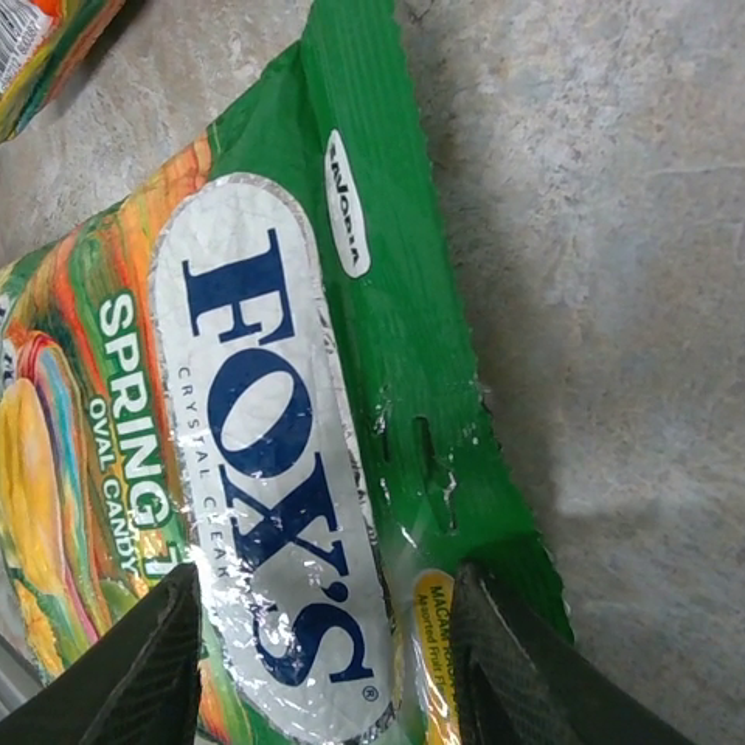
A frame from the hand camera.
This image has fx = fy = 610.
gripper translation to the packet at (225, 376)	left: 18 mm, up: 27 mm, forward: 22 mm
